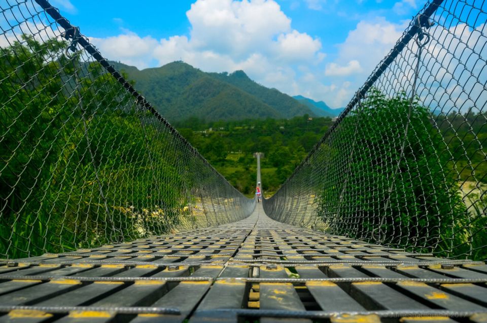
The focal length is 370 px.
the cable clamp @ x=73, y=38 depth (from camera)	4.9 ft
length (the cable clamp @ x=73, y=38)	0.4 ft
